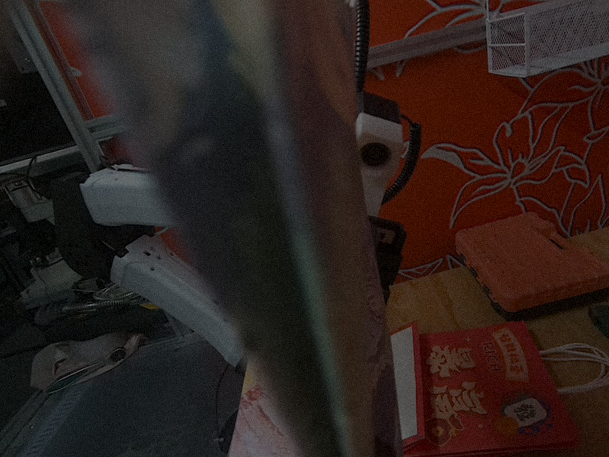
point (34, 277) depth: 131.1 centimeters
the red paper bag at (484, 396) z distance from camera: 45.2 centimeters
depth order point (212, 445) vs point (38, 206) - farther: point (38, 206)
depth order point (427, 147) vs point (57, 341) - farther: point (57, 341)
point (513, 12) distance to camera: 59.8 centimeters
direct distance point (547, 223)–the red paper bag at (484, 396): 43.2 centimeters
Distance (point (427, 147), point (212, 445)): 61.9 centimeters
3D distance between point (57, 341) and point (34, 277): 51.1 centimeters
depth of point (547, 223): 70.5 centimeters
